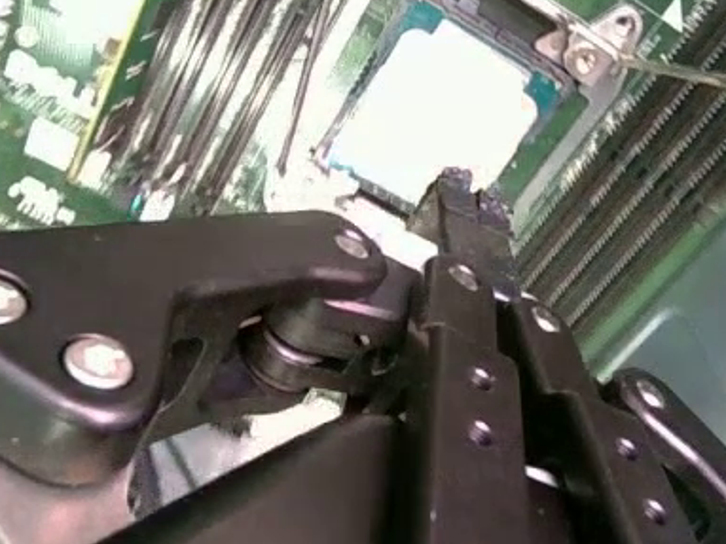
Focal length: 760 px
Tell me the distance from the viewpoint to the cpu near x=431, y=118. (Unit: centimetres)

It's about 20.6 cm away.

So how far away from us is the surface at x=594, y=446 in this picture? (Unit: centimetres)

The surface at x=594, y=446 sits about 9.0 cm away.

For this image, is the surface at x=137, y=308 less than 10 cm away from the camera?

yes

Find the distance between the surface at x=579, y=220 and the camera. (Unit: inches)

It's roughly 8.8 in from the lens.

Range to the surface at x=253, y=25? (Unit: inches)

Approximately 8.0 in.

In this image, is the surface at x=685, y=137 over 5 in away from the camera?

yes

